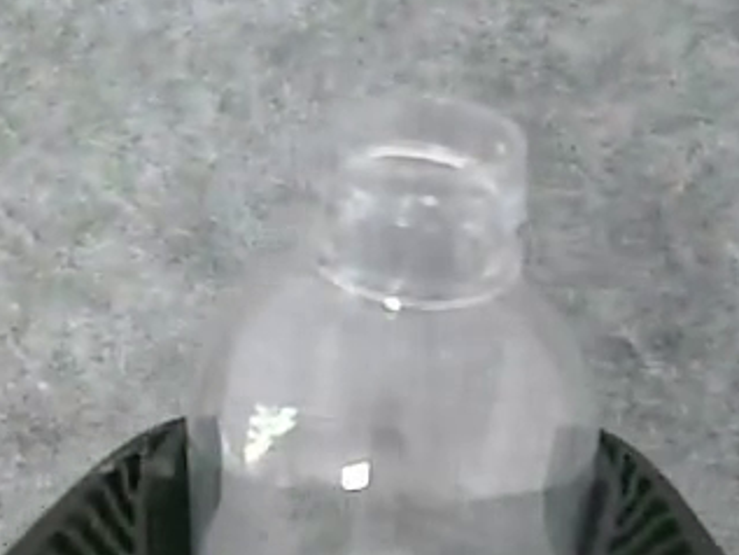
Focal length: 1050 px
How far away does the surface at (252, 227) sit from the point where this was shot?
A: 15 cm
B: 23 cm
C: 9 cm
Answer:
B
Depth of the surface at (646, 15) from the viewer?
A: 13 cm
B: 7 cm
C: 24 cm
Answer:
C
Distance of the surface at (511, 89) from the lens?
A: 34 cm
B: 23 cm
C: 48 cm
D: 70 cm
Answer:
B
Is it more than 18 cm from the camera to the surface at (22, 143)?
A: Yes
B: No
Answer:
A
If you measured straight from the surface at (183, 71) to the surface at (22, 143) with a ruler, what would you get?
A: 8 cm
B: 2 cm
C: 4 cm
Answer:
C
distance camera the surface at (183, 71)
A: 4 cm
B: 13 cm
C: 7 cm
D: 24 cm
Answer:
D
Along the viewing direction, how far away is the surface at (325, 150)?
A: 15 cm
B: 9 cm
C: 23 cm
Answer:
C
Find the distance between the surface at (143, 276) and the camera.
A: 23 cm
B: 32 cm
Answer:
A
